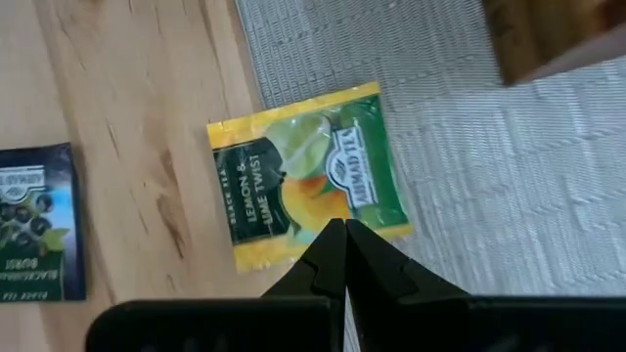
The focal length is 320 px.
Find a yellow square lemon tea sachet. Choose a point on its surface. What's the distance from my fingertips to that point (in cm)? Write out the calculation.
Where the fingertips would meet: at (348, 230), depth ≈ 10.9 cm
Yellow square lemon tea sachet: at (303, 153), depth ≈ 13.8 cm
Ahead = object depth - fingertip depth = 13.8 - 10.9 = 2.9 cm
Right of the fingertips ≈ -1.7 cm
Down from the fingertips ≈ -2.9 cm
Total distance = sqrt(ahead^2 + right^2 + down^2) = sqrt(2.9^2 + (-1.7)^2 + (-2.9)^2) = 4.4 cm
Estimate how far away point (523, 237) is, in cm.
12.7
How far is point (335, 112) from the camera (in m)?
0.137
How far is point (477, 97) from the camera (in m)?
0.129
